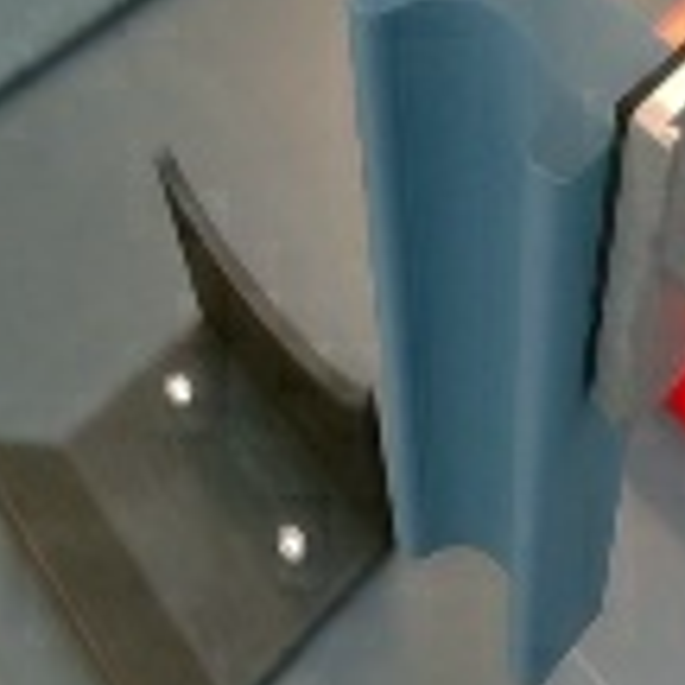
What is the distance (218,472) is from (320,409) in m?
0.063

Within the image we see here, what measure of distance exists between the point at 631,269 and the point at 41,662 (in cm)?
30.9

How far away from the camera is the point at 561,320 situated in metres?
0.125

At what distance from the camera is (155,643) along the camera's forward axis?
13.82 inches

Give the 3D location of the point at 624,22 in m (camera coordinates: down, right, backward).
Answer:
(-0.030, 0.035, -0.124)

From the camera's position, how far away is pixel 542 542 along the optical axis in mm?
154

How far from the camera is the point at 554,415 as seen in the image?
0.136m

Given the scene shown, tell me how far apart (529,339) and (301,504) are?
263 millimetres

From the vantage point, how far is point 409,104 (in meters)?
0.139

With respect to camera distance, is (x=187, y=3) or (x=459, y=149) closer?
(x=459, y=149)

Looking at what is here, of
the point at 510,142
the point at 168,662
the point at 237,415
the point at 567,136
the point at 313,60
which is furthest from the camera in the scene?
the point at 313,60

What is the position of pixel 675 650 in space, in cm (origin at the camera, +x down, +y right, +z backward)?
(8.2, 11.9, -34.0)

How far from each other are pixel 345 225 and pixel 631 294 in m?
0.342

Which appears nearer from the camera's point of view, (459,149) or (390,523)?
(459,149)

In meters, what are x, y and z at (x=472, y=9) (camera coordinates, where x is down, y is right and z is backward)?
(-0.032, 0.017, -0.130)

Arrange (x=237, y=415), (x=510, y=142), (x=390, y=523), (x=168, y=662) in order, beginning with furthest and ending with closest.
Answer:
1. (x=237, y=415)
2. (x=390, y=523)
3. (x=168, y=662)
4. (x=510, y=142)

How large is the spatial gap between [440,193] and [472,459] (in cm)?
4.9

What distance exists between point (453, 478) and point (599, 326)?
6.4 centimetres

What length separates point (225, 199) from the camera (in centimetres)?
47.8

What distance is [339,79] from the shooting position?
0.508 m

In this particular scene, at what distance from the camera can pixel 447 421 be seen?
0.179 metres

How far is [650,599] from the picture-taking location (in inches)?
13.80
